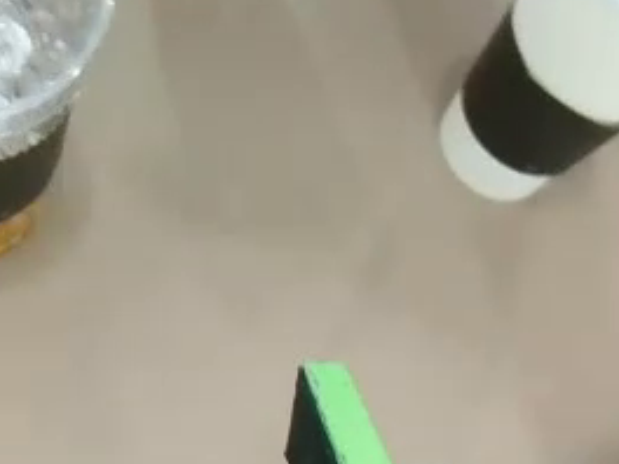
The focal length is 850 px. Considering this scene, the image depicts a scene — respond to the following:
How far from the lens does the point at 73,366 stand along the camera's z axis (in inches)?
12.79

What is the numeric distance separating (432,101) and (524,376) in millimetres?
145

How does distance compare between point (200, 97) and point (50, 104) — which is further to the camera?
point (200, 97)

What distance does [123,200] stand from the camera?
360 mm

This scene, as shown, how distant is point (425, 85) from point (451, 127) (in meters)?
0.035

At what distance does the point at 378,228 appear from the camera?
39.1cm

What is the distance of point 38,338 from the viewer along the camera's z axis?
1.065 ft

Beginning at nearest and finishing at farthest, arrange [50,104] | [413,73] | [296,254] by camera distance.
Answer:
[50,104]
[296,254]
[413,73]

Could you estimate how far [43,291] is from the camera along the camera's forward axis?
33.3cm

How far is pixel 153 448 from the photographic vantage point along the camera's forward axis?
1.057 feet

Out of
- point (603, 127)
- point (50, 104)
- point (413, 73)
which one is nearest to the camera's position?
point (50, 104)

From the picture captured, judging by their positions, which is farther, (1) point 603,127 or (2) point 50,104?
(1) point 603,127

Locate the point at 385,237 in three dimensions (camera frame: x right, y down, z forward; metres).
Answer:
(0.035, 0.003, 0.390)

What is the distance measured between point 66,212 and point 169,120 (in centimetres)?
6.7

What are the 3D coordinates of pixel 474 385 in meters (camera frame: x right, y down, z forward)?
(0.075, 0.069, 0.374)

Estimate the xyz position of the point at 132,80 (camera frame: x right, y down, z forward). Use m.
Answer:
(-0.082, -0.070, 0.384)

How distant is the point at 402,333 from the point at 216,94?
5.51 inches

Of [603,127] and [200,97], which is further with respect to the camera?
[200,97]

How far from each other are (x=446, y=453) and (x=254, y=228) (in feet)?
0.425

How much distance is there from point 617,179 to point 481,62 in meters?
0.125

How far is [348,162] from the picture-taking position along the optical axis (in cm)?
40.1

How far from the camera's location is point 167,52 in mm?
396

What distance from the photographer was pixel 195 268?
357 mm
